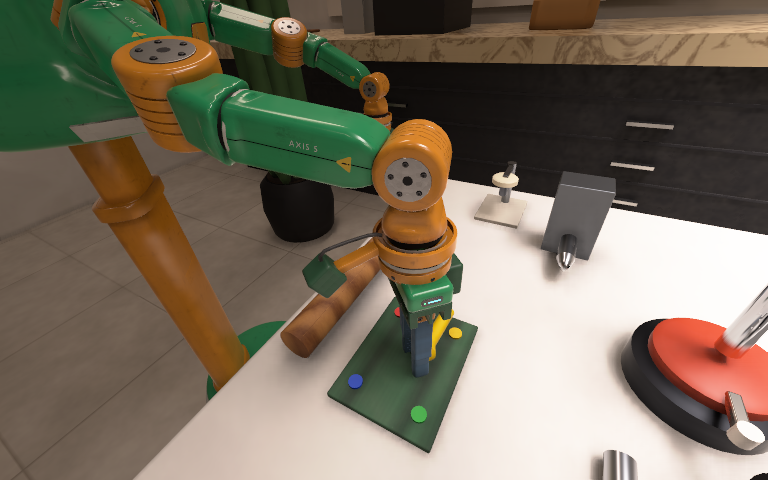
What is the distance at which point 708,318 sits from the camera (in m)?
0.405

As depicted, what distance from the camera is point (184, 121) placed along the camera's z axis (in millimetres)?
237

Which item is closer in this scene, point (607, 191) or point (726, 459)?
point (726, 459)

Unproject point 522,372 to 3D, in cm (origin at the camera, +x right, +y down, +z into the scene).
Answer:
(15.6, 14.9, 36.1)

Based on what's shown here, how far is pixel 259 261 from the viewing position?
177.1cm

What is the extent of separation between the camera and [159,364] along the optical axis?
1277mm

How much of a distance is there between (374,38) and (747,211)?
1883 millimetres

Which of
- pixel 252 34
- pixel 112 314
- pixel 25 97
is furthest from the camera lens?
pixel 112 314

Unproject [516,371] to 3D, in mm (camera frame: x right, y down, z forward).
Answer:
(150, 149, 363)

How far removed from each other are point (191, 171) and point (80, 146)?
8.803 ft

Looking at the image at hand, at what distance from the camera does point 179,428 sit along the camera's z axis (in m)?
1.073

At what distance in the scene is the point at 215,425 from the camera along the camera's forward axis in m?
0.333

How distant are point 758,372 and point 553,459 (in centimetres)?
20.5

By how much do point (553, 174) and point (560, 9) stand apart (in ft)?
2.446

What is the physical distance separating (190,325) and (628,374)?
0.848m

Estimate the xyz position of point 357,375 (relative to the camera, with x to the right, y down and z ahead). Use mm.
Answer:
(-30, 151, 358)

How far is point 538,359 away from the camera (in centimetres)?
37.3

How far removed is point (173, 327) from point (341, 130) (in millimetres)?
1587

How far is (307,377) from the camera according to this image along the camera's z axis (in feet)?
1.218

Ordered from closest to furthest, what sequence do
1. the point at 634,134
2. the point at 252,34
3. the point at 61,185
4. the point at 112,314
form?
the point at 252,34, the point at 634,134, the point at 112,314, the point at 61,185

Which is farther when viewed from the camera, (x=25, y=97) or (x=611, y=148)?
(x=611, y=148)

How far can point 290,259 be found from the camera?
1770 millimetres
